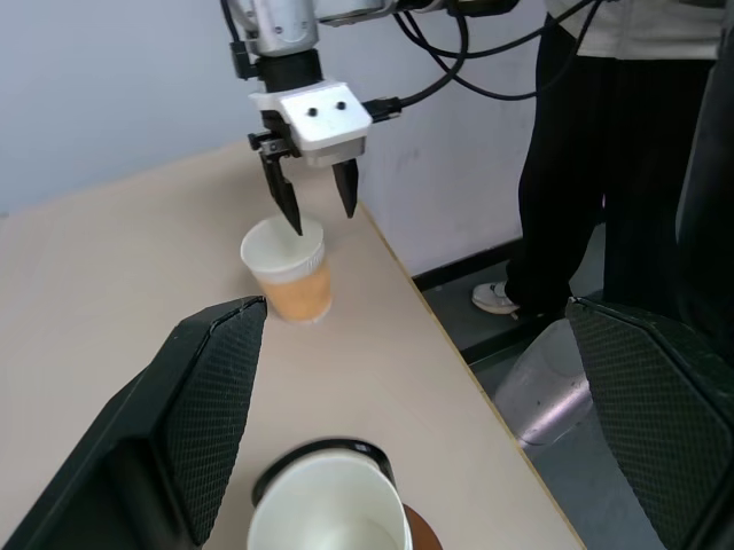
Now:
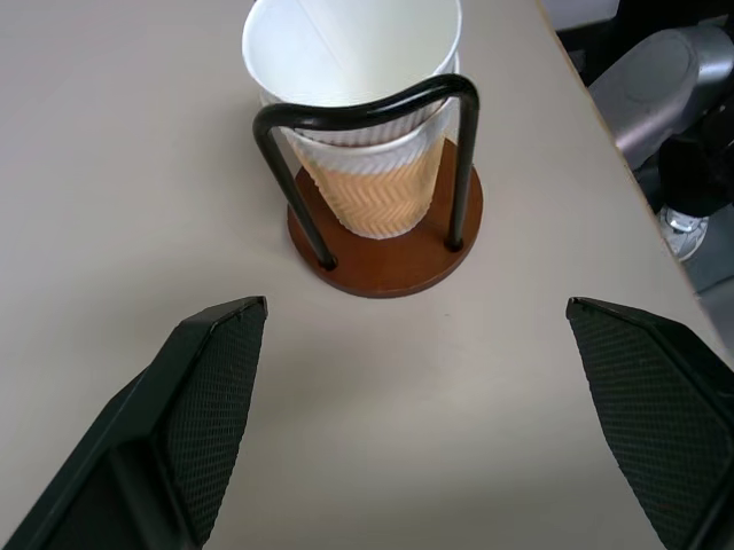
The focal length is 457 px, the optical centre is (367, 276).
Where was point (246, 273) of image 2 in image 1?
out of view
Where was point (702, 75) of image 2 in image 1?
hidden
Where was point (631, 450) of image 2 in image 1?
on the gripper
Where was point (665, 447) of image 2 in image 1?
on the gripper
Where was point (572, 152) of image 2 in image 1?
[516, 478]
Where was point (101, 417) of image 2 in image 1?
on the gripper
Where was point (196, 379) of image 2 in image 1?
on the gripper
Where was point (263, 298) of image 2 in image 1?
on the gripper
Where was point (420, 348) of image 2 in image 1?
out of view
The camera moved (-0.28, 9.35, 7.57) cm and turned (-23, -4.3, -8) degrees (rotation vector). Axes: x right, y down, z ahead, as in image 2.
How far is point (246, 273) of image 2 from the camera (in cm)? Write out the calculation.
Match in image 1: out of view, so can't triangulate
Depth by eye ≈ 25.0 cm
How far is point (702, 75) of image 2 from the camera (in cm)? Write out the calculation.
Match in image 1: hidden, so can't triangulate
Depth by eye ≈ 40.3 cm
